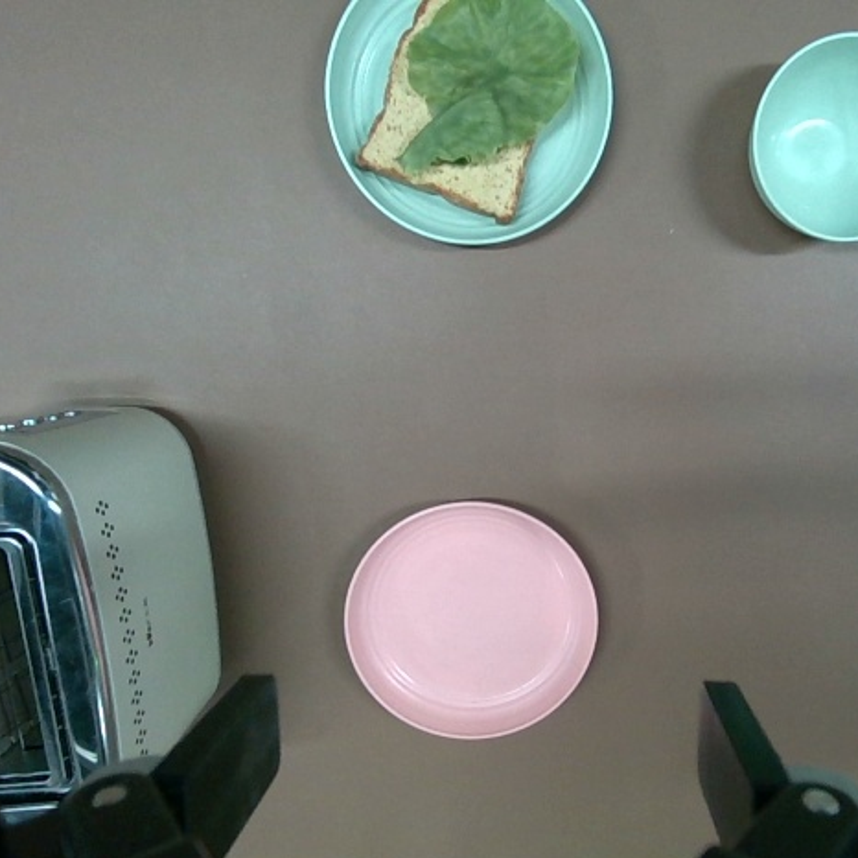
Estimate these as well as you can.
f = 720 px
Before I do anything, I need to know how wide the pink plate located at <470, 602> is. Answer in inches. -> approximately 7.8 inches
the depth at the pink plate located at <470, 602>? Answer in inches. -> approximately 22.7 inches
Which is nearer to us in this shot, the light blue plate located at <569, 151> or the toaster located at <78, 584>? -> the toaster
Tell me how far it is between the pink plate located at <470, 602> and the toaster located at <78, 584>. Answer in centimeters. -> approximately 27.9 centimeters
